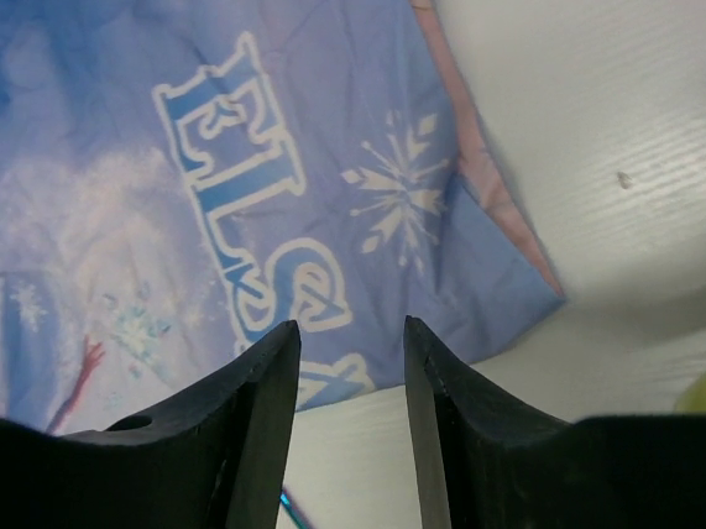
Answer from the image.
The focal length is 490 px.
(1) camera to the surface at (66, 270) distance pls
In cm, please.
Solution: 35.5 cm.
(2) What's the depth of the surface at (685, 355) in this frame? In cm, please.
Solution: Its depth is about 17.5 cm.
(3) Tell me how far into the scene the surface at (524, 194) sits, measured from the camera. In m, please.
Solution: The surface at (524, 194) sits about 0.202 m away.
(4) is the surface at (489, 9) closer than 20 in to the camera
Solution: yes
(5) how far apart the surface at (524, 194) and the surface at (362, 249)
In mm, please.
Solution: The distance is about 79 mm.
